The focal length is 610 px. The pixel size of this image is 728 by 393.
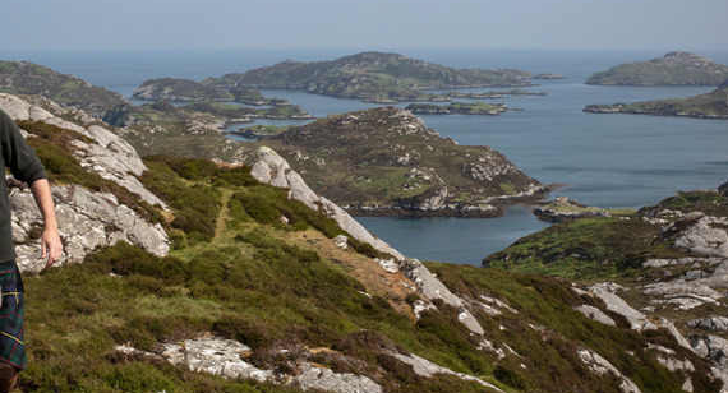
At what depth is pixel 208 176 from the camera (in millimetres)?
39606

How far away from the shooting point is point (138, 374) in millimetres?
10841

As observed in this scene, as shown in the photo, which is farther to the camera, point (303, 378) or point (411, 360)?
point (411, 360)

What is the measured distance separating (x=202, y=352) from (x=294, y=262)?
42.4 feet

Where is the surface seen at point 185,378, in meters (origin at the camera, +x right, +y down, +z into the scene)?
(-3.47, 3.53, 11.64)

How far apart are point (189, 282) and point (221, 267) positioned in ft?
8.70

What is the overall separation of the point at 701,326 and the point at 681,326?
2.65 m

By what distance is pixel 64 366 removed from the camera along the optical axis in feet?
33.4

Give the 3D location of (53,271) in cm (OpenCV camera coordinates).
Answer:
(-962, 232, 1806)

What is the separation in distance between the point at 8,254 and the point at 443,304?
24925 millimetres

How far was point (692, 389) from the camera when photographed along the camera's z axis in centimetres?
3871

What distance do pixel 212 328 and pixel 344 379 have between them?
13.2 ft

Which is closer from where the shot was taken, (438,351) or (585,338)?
(438,351)

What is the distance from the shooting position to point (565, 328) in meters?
37.6

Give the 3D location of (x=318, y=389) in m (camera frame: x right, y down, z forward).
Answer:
(-1.01, 4.16, 13.22)

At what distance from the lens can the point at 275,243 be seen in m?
28.9

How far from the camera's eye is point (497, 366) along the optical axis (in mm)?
25138

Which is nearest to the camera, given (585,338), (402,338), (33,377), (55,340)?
(33,377)

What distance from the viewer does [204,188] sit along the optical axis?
35841 mm

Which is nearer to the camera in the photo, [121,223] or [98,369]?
[98,369]

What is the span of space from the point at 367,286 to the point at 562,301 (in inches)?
813

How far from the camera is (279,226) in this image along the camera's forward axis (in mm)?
32376

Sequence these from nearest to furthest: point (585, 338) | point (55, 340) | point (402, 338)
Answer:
point (55, 340), point (402, 338), point (585, 338)
